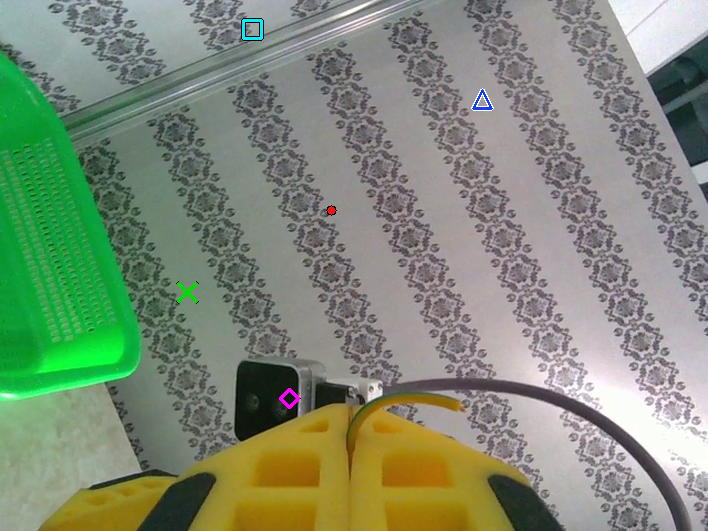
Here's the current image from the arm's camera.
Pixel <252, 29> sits 63.3cm from the camera.
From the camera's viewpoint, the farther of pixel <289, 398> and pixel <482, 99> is pixel <482, 99>.
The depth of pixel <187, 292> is 66.4cm.
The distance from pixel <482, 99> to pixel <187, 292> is 55.6cm.
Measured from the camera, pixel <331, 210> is 67.7cm away.
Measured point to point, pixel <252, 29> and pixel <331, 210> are 28.8cm apart.
